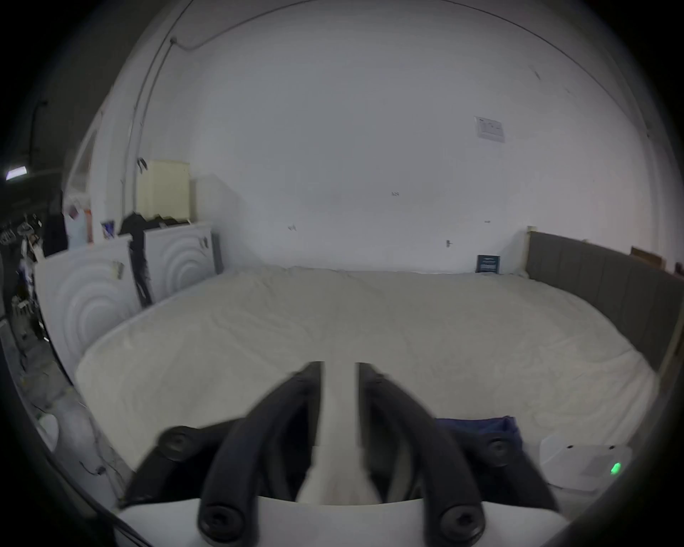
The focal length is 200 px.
Checking the spot at pixel (x=327, y=244) against the spot at pixel (x=224, y=295), the one with less depth is the spot at pixel (x=224, y=295).
Checking the spot at pixel (x=300, y=112) against the spot at pixel (x=366, y=310), the one with less depth is the spot at pixel (x=366, y=310).
Checking the spot at pixel (x=195, y=358) against the spot at pixel (x=423, y=215), the one with less depth is the spot at pixel (x=195, y=358).
The camera sees the spot at pixel (x=360, y=124) at a depth of 1010 millimetres.
A string stretched from the spot at pixel (x=366, y=310) to the spot at pixel (x=327, y=244) would measure 680 millimetres.
The spot at pixel (x=195, y=358) and the spot at pixel (x=423, y=215) sit about 1238 millimetres from each other.
